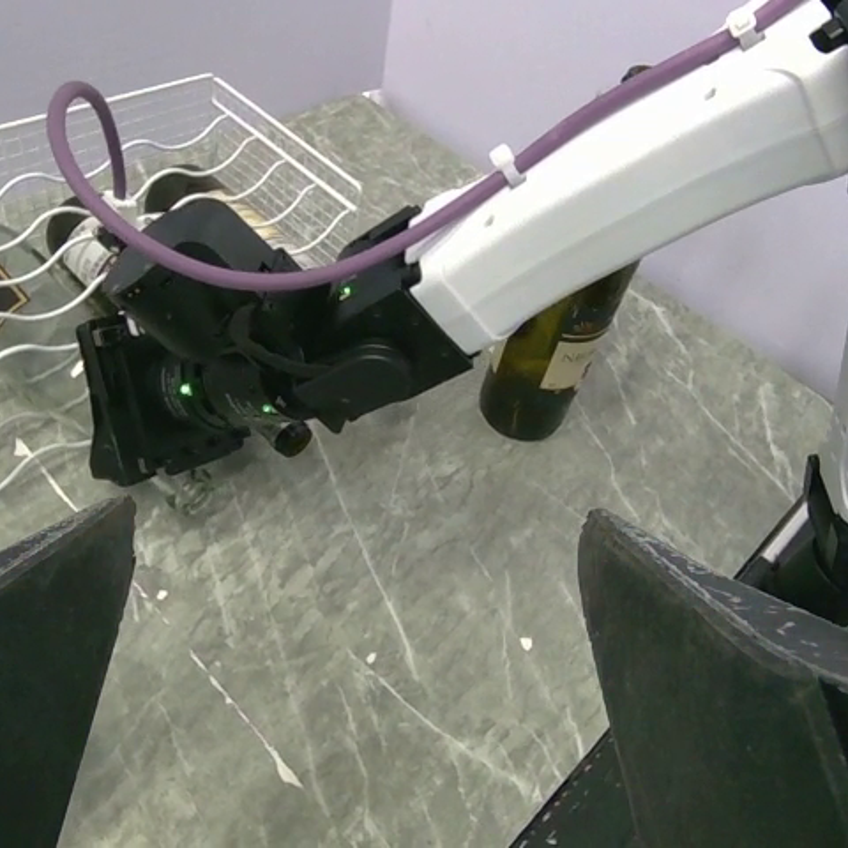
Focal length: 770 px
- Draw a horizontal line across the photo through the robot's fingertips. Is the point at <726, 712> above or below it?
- below
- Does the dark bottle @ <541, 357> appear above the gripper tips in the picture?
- yes
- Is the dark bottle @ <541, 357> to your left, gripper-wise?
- no
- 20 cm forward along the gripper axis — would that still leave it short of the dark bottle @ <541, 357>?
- yes
